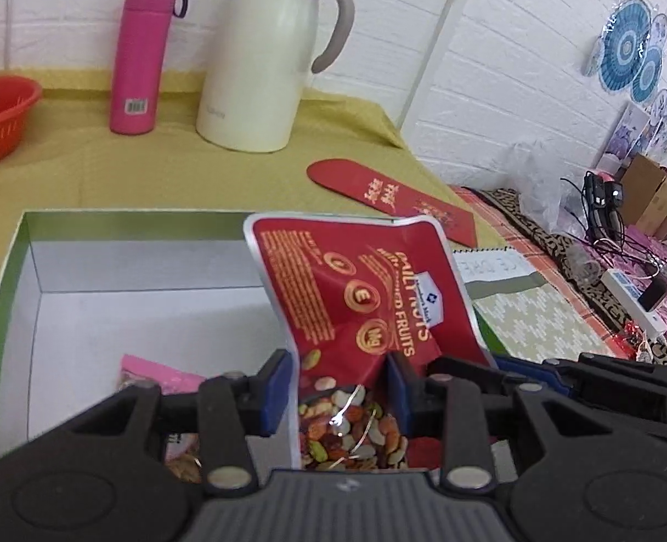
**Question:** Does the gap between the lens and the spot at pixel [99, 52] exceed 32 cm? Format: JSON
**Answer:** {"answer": true}

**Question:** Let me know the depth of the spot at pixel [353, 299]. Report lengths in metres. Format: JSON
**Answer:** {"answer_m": 0.154}

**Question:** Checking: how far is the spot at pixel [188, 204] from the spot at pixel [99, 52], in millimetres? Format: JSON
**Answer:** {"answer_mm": 287}

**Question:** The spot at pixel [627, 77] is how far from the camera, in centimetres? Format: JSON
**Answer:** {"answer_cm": 90.8}

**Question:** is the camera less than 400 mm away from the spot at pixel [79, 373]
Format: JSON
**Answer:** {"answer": true}

